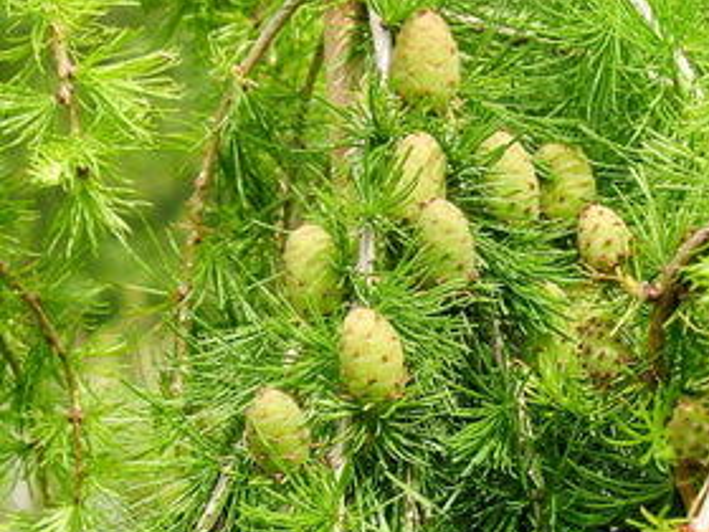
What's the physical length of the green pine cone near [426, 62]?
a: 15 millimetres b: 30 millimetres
b: 30 millimetres

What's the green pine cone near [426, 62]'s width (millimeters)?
20 millimetres.

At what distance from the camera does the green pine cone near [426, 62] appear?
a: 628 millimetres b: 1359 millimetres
a: 628 millimetres

